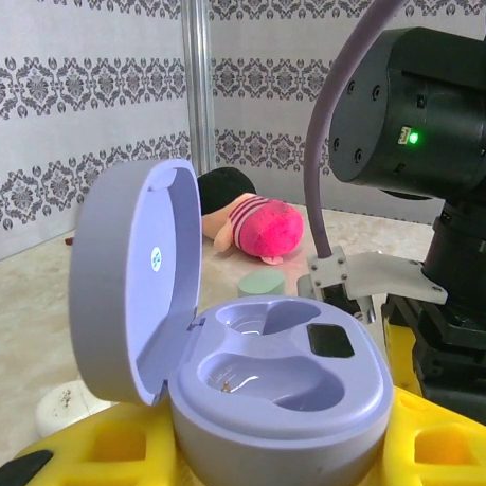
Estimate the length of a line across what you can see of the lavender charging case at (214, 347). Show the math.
Real span ≈ 5.8 cm
Opposite edges: (79, 219), (358, 482)
Apparent span = √((358 − 79)² + (482 − 219)²) = 383 px
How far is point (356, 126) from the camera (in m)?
0.19
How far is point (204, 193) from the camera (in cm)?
56.1
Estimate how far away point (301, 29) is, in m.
0.72
